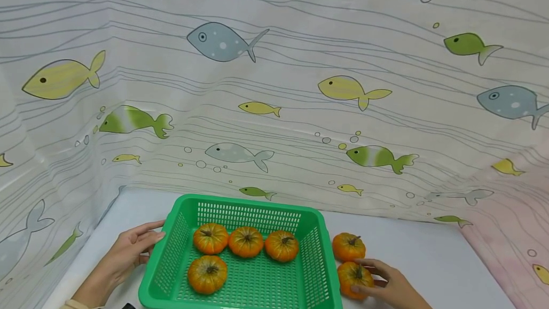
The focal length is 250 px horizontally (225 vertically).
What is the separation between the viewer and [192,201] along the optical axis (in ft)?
1.886

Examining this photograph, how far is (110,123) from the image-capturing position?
486 mm

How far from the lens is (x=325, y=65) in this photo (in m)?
0.499

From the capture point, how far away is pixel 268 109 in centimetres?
54.4

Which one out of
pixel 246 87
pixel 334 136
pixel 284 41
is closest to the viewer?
pixel 284 41

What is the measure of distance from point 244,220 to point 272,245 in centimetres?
10.0

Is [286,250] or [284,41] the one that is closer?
[284,41]

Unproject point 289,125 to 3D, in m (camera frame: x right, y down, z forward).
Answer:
(0.034, -0.074, 0.583)

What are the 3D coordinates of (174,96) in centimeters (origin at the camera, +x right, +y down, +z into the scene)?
(-20.3, -13.0, 49.7)

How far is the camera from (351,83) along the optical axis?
1.718 feet

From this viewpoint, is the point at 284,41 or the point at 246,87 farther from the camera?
the point at 246,87

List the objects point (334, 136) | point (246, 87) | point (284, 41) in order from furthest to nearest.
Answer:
point (334, 136)
point (246, 87)
point (284, 41)

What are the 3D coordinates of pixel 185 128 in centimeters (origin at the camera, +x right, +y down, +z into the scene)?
(-20.1, -6.4, 55.3)

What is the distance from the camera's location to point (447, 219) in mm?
797

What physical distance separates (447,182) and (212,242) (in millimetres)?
580

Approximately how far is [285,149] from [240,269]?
0.323 metres

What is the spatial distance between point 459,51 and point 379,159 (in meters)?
0.276

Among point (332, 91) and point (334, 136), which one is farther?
point (334, 136)

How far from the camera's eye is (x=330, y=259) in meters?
0.503

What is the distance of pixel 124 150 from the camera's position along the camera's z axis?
55.7 centimetres

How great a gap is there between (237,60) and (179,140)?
0.240 meters

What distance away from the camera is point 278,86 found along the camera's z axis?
516 millimetres

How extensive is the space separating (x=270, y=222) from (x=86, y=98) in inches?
18.53
